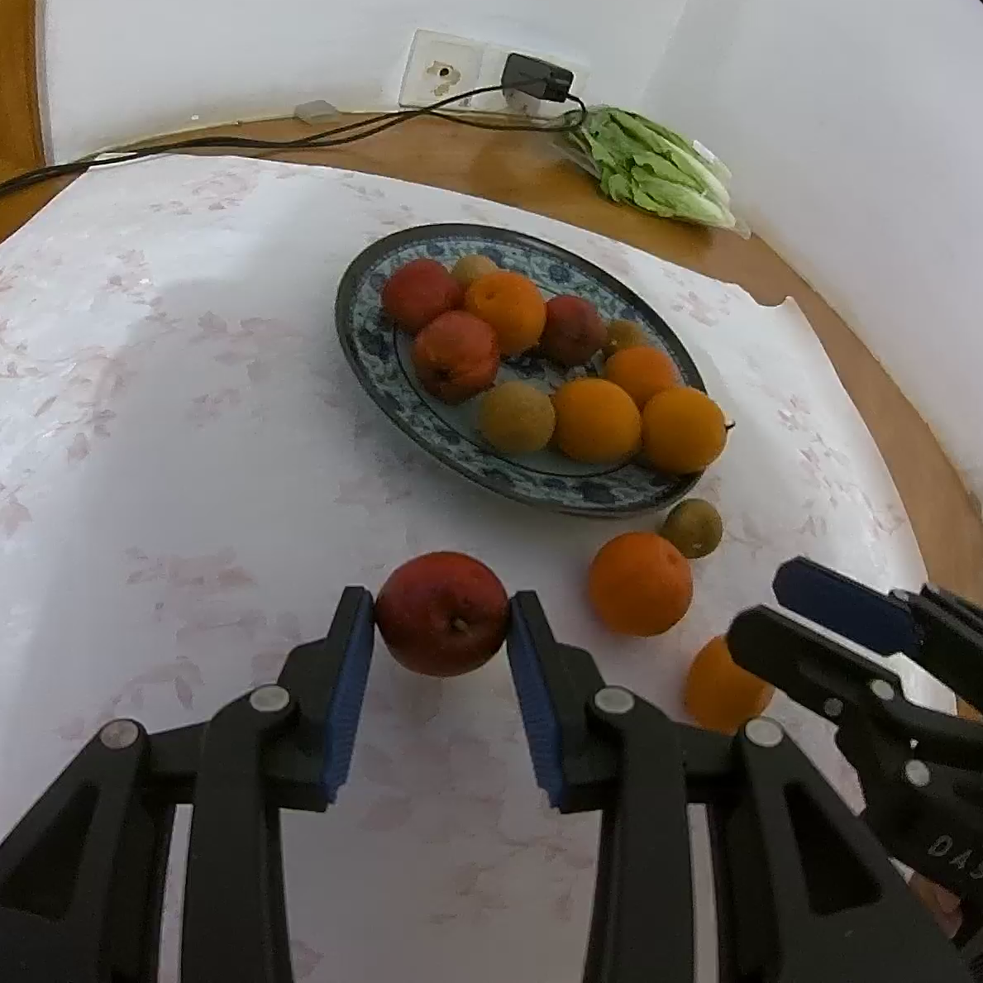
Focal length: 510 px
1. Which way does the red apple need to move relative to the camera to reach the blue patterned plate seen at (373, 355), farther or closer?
Farther
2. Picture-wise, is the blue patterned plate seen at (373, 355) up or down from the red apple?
Up
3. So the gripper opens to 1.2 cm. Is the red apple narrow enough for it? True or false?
False
